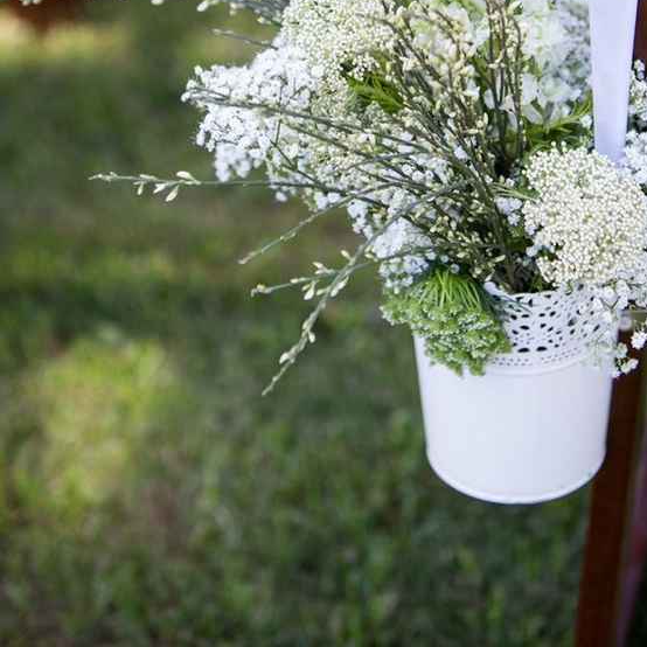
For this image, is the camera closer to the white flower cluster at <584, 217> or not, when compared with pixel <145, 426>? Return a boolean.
true
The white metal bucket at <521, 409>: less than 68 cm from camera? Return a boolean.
false
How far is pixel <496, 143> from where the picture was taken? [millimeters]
approx. 1553 mm
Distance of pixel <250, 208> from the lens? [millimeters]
approx. 2628 mm
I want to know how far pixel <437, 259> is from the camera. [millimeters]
approx. 1568 mm
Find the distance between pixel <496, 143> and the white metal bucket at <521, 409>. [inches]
approx. 7.2 in
